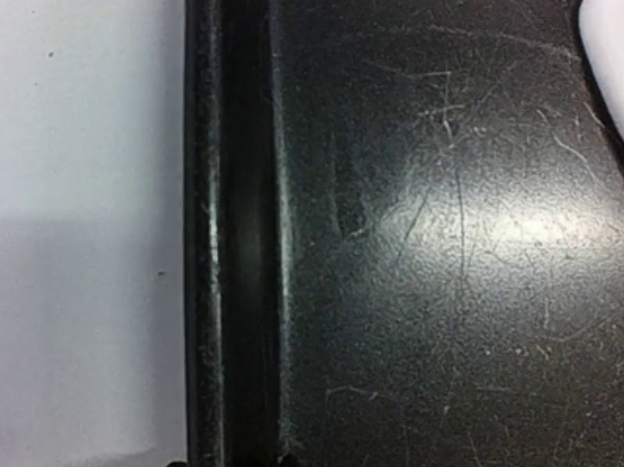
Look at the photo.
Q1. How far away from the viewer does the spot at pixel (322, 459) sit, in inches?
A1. 4.0 inches.

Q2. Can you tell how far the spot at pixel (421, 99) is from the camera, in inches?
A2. 4.2 inches.

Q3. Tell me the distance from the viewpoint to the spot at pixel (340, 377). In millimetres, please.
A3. 102 millimetres.

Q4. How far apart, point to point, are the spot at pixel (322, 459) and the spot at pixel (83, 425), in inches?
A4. 2.0 inches.

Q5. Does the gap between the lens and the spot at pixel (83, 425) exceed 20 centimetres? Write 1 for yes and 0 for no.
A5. 0

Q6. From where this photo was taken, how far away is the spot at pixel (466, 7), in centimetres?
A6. 11.0 centimetres.

